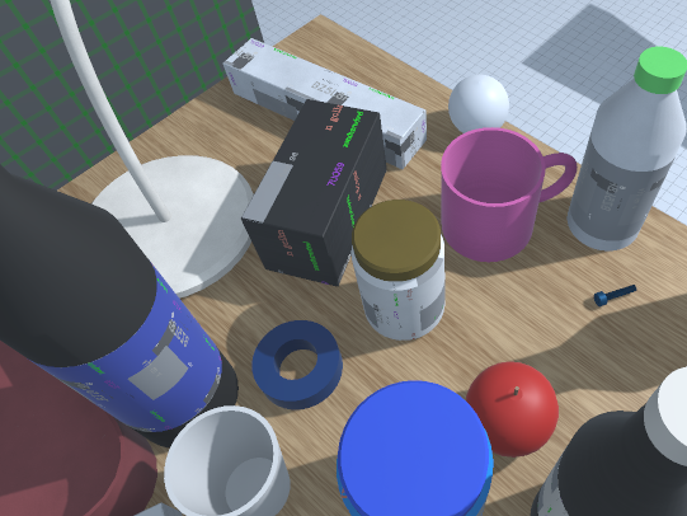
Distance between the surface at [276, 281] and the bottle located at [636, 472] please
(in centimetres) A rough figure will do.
About 34 centimeters.
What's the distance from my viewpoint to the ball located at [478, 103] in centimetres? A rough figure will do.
About 52 centimeters.
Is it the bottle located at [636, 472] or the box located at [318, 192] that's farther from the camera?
The box.
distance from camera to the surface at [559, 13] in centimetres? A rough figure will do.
About 198 centimeters.
